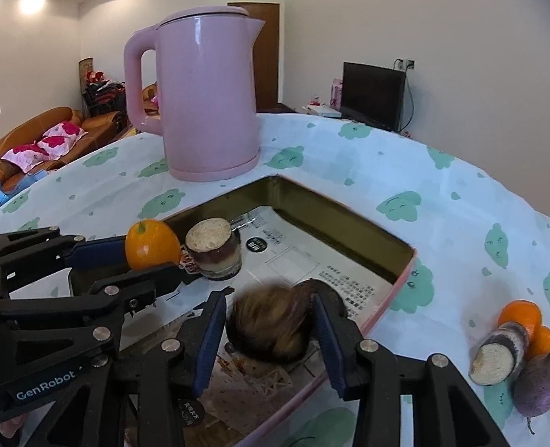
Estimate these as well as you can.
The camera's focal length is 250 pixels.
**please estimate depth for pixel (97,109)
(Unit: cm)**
About 273.7 centimetres.

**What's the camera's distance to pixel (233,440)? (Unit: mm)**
About 91 millimetres.

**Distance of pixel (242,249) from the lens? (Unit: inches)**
About 8.2 inches.

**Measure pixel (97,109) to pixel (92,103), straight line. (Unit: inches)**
About 5.3 inches.

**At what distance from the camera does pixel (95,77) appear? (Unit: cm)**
About 252.3 centimetres.

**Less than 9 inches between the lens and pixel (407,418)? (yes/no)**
Yes.

